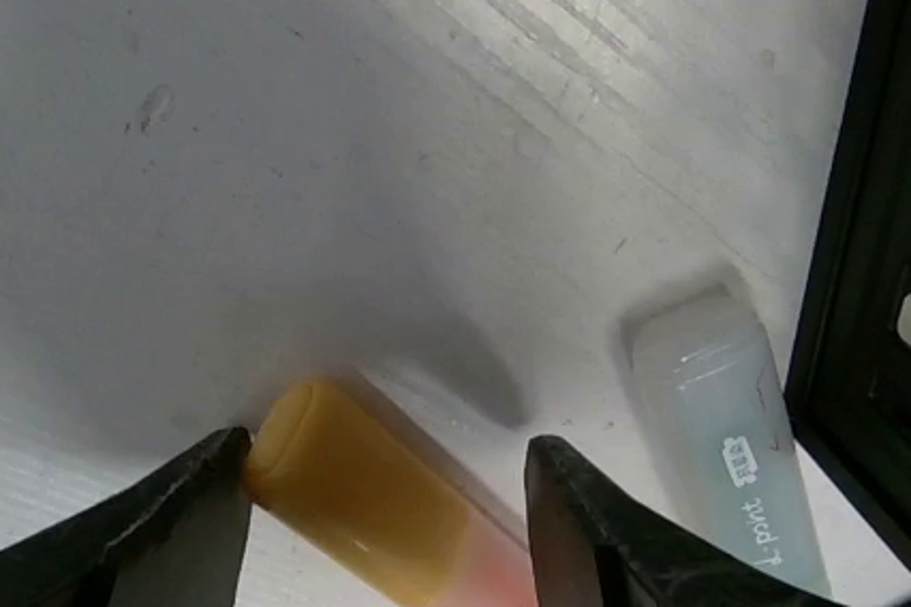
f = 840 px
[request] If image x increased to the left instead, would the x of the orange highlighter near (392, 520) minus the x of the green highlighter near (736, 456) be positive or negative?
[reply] positive
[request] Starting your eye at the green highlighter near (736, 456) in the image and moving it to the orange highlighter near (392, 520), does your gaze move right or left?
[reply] left
